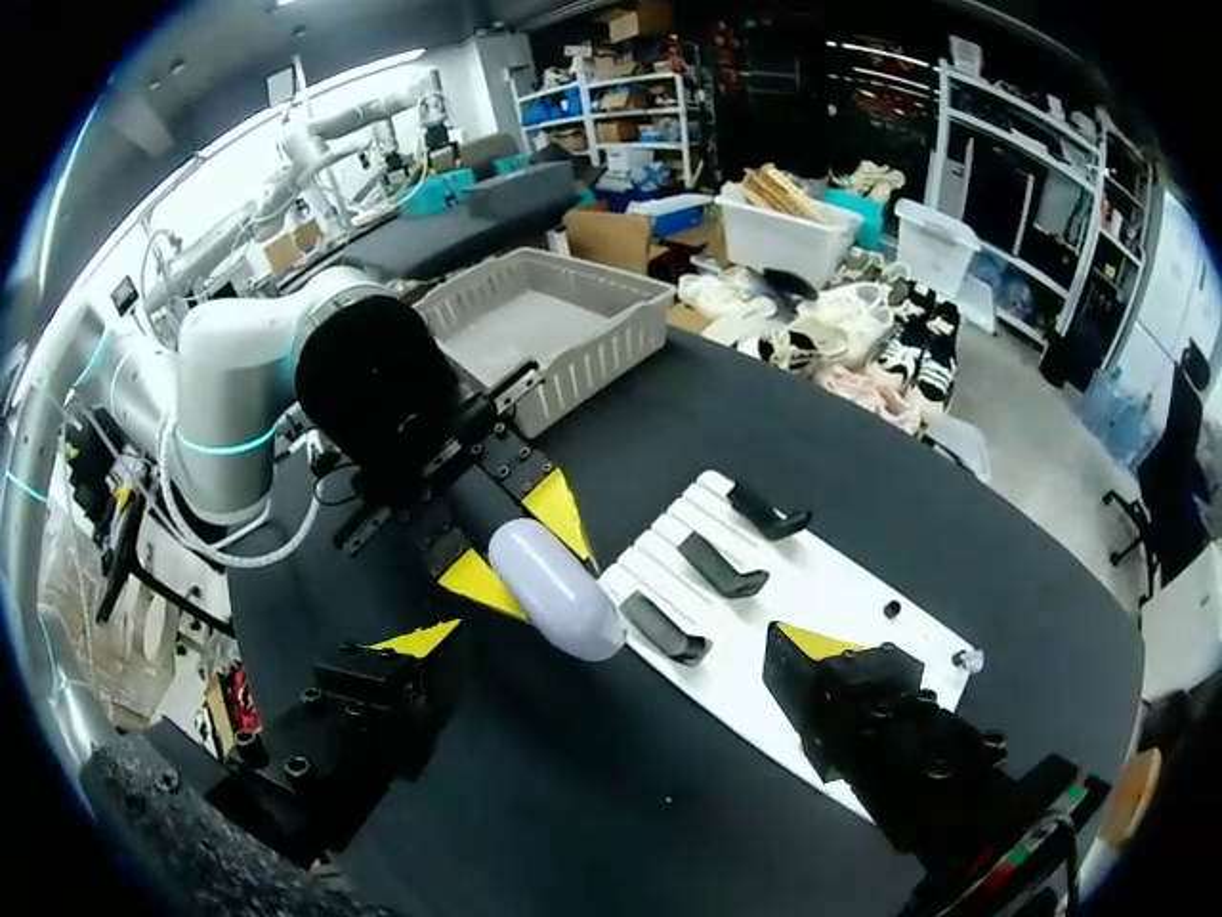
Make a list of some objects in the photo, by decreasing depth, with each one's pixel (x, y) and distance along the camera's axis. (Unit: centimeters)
1. cardboard box: [575, 140]; 305.8 cm
2. teal plastic bin: [443, 191]; 142.1 cm
3. white plastic bin: [758, 239]; 100.2 cm
4. teal plastic bin: [869, 234]; 95.1 cm
5. gray plastic crate: [585, 325]; 54.0 cm
6. white board: [814, 587]; 27.4 cm

